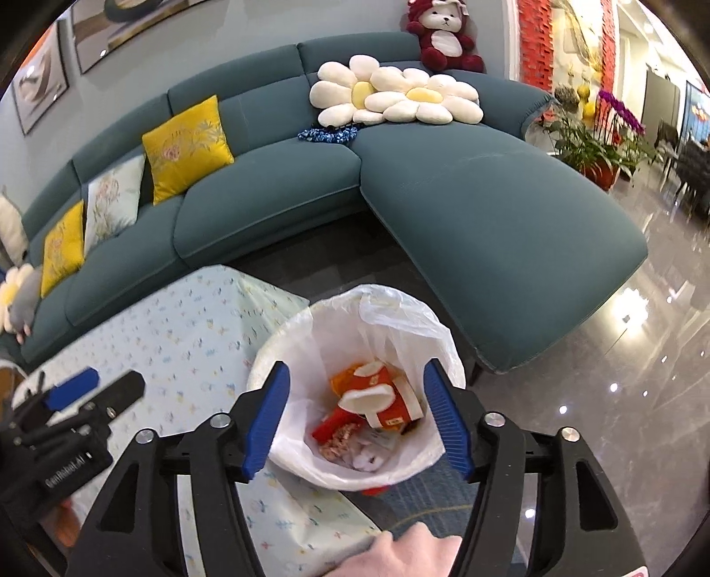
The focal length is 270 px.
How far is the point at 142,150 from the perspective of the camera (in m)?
0.902

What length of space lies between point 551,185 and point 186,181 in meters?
1.349

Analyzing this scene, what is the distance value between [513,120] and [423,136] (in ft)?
1.705

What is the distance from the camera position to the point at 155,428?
303mm

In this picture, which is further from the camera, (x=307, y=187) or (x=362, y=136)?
(x=362, y=136)

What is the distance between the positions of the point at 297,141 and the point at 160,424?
43.00 inches

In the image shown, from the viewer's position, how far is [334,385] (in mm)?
470

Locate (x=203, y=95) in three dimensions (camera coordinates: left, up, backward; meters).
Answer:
(0.750, 0.998, -0.916)

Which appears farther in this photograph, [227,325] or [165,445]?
[227,325]

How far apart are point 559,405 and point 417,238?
2.205ft

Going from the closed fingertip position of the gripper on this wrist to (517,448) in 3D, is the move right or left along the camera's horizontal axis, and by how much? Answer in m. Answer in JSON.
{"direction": "right", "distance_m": 0.046}

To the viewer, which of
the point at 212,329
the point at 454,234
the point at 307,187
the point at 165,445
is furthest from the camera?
the point at 307,187

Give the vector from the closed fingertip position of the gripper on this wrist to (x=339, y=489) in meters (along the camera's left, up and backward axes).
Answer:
(0.018, -0.154, -0.098)

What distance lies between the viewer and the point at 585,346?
72.1 centimetres

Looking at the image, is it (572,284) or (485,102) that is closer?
(572,284)

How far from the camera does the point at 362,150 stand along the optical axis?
0.882 metres

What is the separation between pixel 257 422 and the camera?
83mm

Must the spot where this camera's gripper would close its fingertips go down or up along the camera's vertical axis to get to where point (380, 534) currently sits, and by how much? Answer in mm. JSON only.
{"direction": "down", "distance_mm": 267}

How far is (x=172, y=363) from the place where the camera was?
0.376 metres

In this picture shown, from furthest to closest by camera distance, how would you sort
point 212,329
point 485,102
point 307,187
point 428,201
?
point 485,102
point 307,187
point 428,201
point 212,329

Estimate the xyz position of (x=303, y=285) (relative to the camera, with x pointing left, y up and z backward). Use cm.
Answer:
(20.3, 5.2, -104.5)

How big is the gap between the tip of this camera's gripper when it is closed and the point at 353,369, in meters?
0.359

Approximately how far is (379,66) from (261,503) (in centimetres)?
168.5

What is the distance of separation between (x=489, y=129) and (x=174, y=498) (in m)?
1.274

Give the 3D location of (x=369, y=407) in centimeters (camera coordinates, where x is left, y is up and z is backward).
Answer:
(-2.0, -17.4, -41.6)

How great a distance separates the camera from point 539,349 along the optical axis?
42.7cm

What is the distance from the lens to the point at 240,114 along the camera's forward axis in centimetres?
100.7
